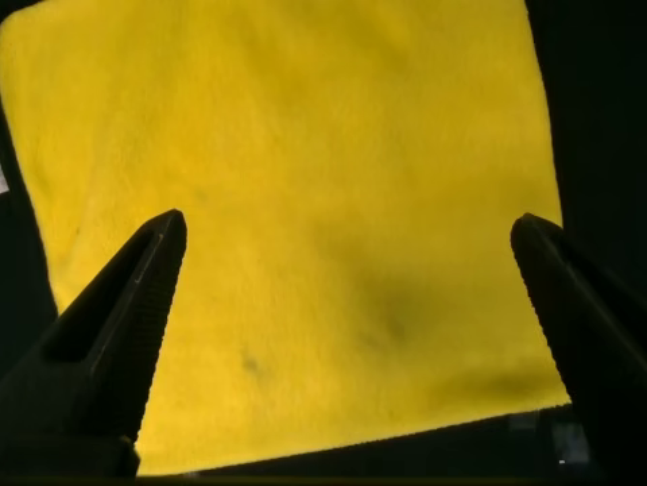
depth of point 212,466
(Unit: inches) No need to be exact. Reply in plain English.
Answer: Looking through the camera, point 212,466 is about 10 in away.
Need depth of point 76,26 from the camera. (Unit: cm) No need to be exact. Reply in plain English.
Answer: Point 76,26 appears at a camera distance of 22 cm.
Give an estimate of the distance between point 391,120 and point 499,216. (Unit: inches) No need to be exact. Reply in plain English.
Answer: Taking depth into account, point 391,120 and point 499,216 are 3 in apart.
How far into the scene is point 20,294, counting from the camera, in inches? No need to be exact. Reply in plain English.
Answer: Point 20,294 appears at a camera distance of 10 in.
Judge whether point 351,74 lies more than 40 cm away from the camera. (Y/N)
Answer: N
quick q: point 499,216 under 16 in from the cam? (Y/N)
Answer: Y
